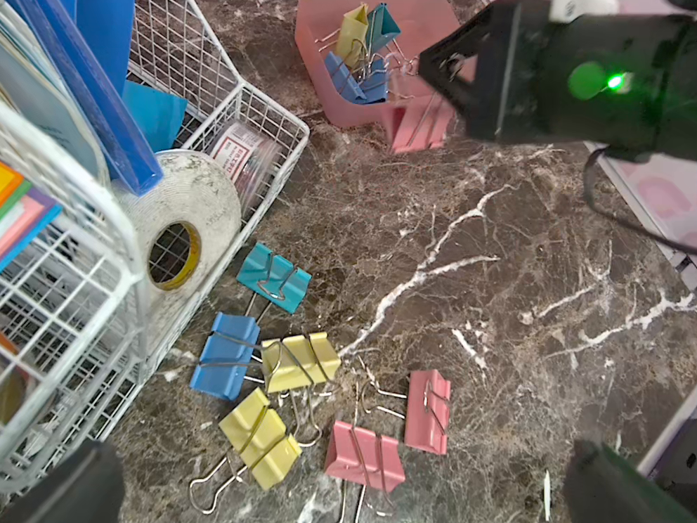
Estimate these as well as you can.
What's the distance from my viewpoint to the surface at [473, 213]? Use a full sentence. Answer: In camera coordinates, the surface at [473, 213] has a depth of 46.5 centimetres.
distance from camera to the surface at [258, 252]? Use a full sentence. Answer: The image puts the surface at [258, 252] at a depth of 36.9 centimetres.
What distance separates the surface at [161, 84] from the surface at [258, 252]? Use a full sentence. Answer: distance from the surface at [161, 84] to the surface at [258, 252] is roughly 16.3 centimetres
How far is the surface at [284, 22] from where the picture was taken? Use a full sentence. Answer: The estimated depth of the surface at [284, 22] from the camera is 46.3 centimetres.
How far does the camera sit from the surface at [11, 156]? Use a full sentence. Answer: The z-distance from the camera to the surface at [11, 156] is 12.8 centimetres.
